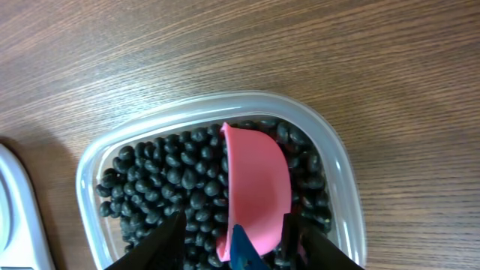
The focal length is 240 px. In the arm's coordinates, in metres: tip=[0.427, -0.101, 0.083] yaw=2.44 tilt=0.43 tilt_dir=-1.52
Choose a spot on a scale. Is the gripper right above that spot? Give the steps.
Scale: at (24, 246)
Spot straight below the gripper: (275, 166)
Gap right in the image ≈ -0.278 m
Gap up in the image ≈ -0.112 m
Image right, in the arm's axes = (cos(yaw), sin(yaw)) = (cos(2.44), sin(2.44)) = (-0.764, 0.645)
Image up, in the arm's axes = (-sin(yaw), cos(yaw)) = (-0.645, -0.764)
Move = gap right × image right + gap up × image up = -0.278 × (-0.764, 0.645) + (-0.112) × (-0.645, -0.764) = (0.285, -0.094) m
New position = tip + move = (0.427, -0.101) + (0.285, -0.094) = (0.712, -0.195) m
Distance to move = √(0.285² + (-0.094)²) = 0.300 m
Lined up (within 0.02 m)? 0.300 ≥ 0.02, so no
